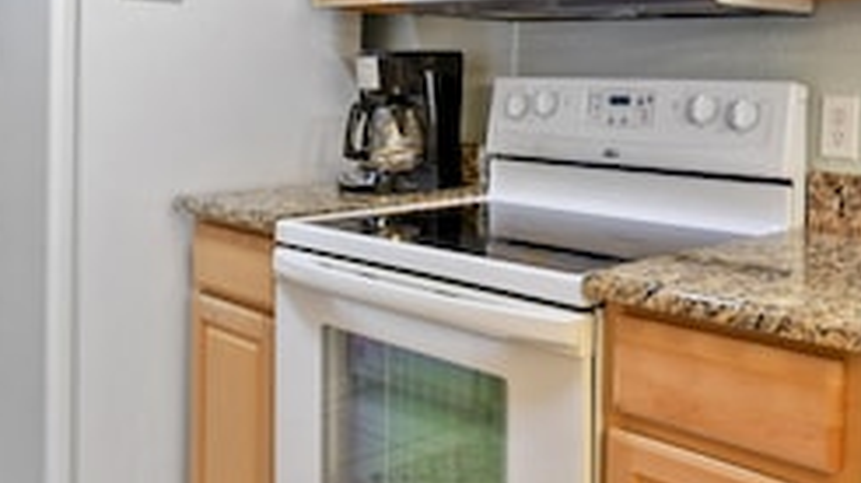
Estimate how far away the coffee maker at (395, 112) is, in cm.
238.1
